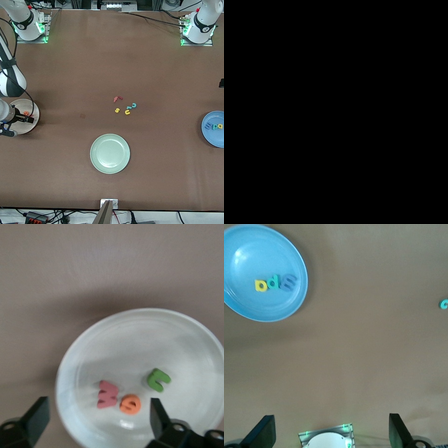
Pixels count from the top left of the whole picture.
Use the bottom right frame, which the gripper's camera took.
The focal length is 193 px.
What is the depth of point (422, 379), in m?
0.643
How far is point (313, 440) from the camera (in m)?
0.679
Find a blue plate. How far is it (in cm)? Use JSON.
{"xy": [240, 263], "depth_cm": 40.7}
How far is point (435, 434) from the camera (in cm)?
79.7
